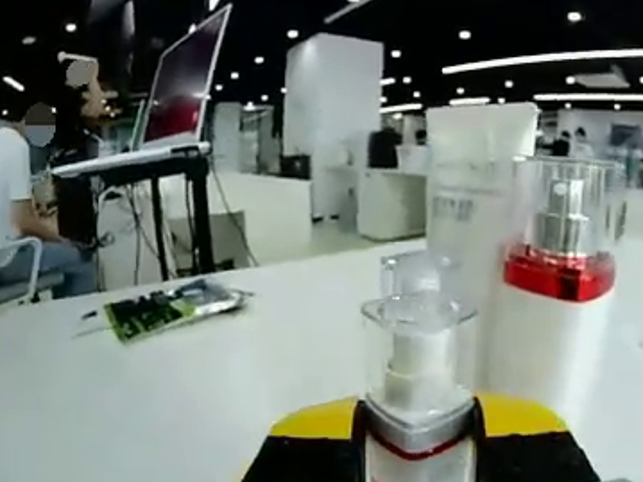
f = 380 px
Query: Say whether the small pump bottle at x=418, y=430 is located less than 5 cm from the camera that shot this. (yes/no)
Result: no
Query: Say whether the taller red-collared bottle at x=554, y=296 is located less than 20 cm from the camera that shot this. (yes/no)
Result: yes
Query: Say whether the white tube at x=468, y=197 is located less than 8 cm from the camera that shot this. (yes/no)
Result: no
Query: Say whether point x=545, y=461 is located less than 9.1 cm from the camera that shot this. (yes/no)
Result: yes
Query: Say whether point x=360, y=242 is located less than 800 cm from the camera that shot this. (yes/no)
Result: yes
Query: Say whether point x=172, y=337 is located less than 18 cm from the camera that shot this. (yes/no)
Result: no
